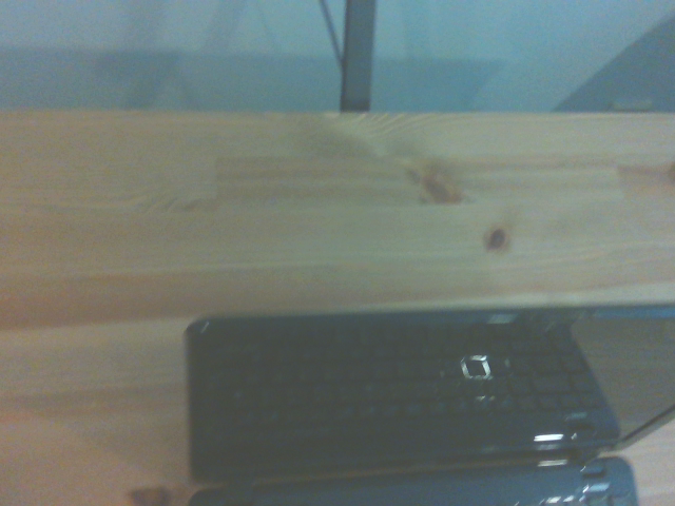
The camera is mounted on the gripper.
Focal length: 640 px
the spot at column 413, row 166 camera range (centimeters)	51
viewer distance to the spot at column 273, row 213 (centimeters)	47
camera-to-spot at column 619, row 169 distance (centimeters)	55
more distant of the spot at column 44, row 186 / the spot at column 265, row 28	spot at column 265, row 28
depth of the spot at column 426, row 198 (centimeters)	50
